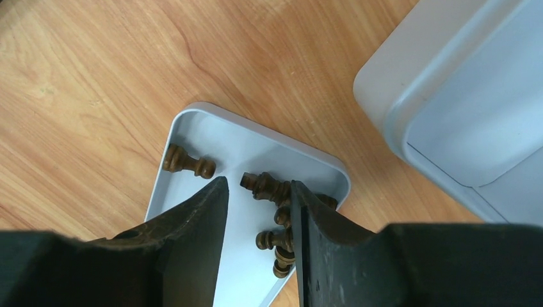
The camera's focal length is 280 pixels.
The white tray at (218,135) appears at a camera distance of 150 mm.
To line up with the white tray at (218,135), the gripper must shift left.
